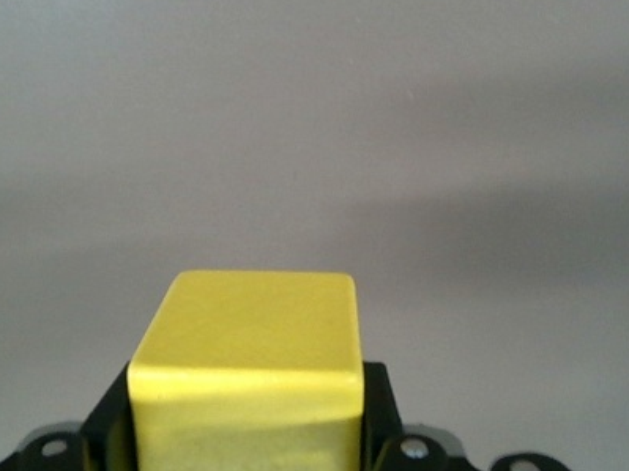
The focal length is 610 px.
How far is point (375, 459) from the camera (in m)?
0.12
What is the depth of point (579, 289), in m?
0.34
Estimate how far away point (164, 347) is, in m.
0.13
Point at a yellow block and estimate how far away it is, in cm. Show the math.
Position in the image: (248, 385)
Edge pixels: (133, 410), (361, 410)
Span in the image = 361 - 133 = 228 px
Physical span: about 4.7 cm
Distance = focal length * physical span / span in the image = 610 * 4.7 / 228 = 12.6 cm
